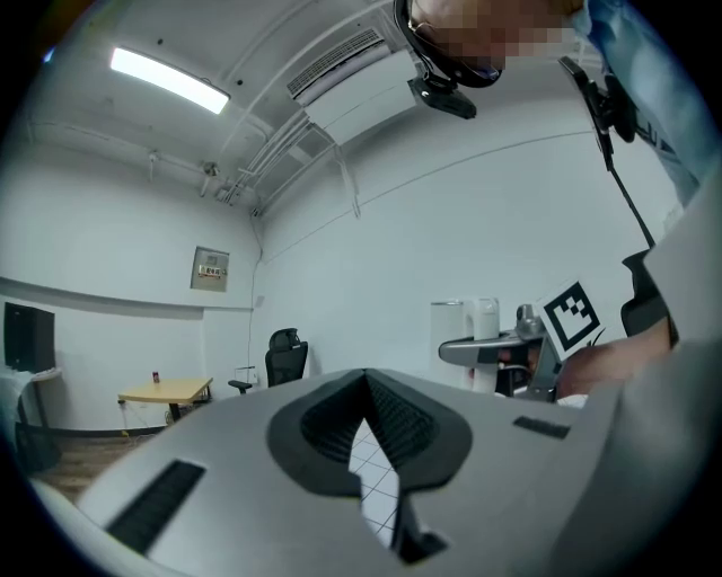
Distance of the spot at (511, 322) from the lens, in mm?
745 mm
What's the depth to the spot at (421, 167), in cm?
112.1 cm
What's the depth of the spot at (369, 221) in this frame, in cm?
131.5 cm
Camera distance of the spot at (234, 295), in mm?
1865 mm
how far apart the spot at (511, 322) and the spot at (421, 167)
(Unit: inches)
49.0 in
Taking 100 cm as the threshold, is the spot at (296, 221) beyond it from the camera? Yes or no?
Yes
